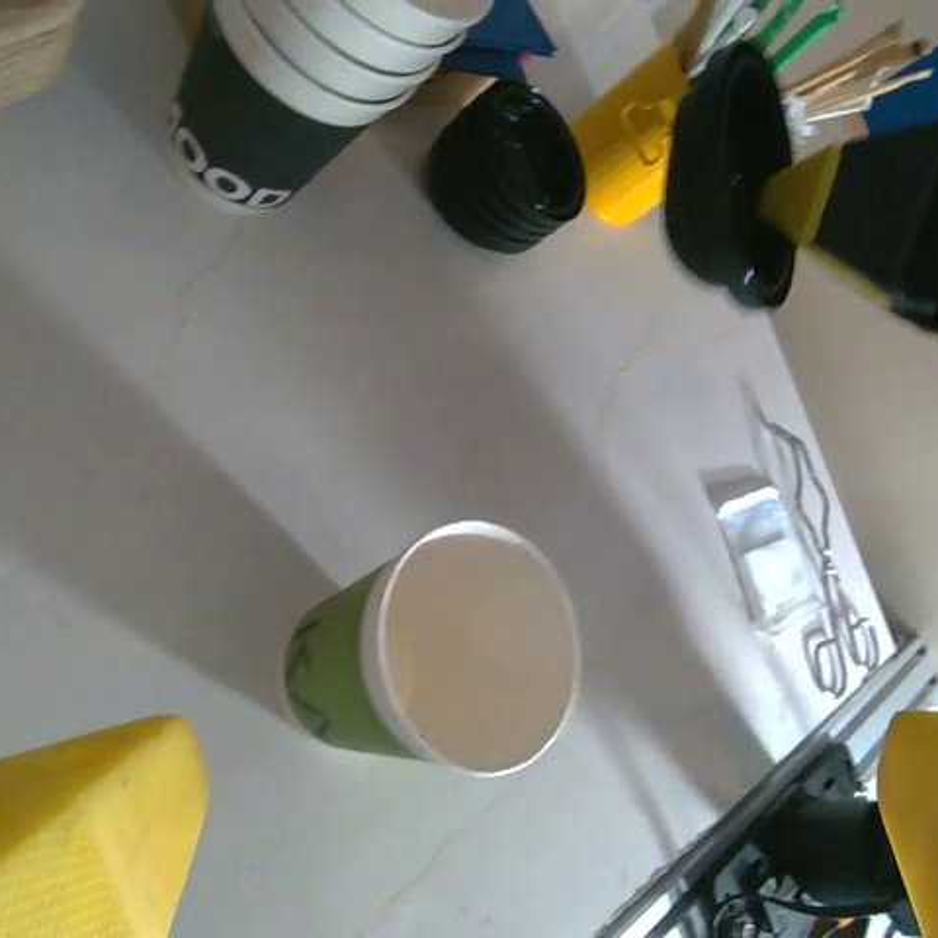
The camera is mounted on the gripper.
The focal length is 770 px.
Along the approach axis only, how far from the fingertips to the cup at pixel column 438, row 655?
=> 20.3 cm
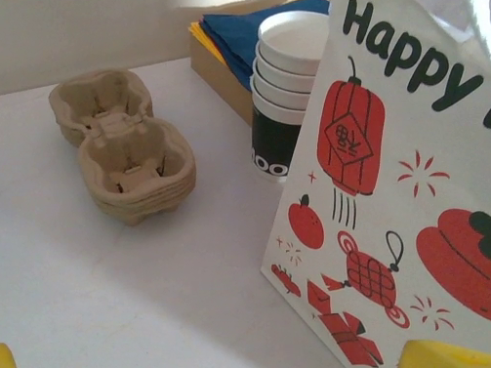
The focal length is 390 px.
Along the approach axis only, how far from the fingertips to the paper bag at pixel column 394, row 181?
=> 10.4 cm
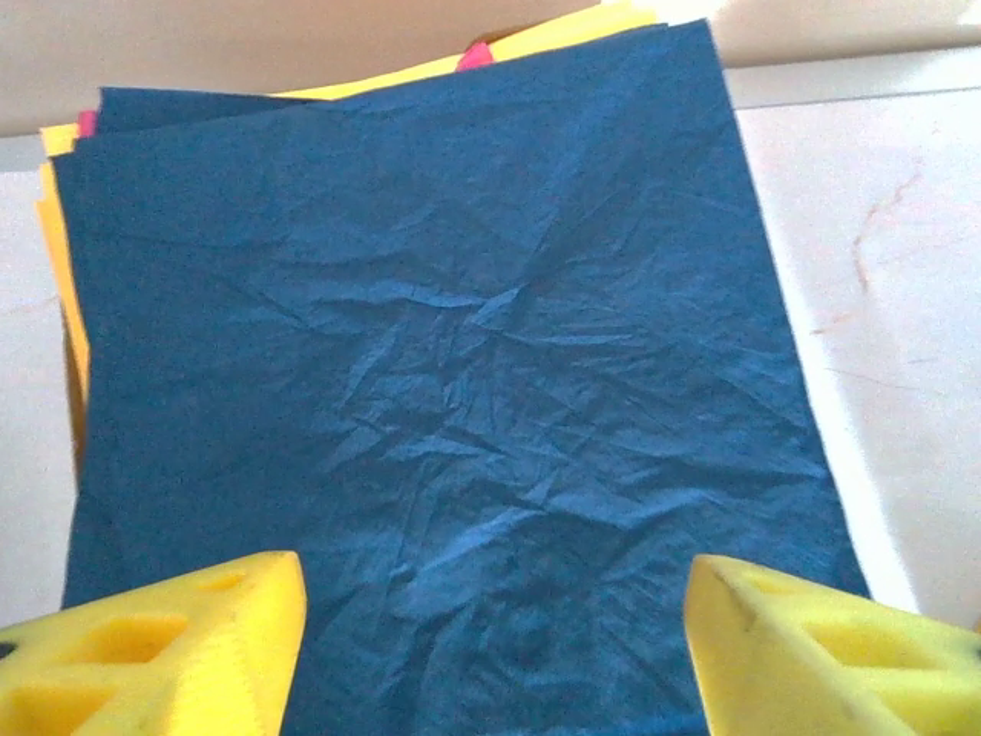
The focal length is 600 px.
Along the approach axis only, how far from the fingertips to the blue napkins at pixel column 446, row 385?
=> 8.5 cm
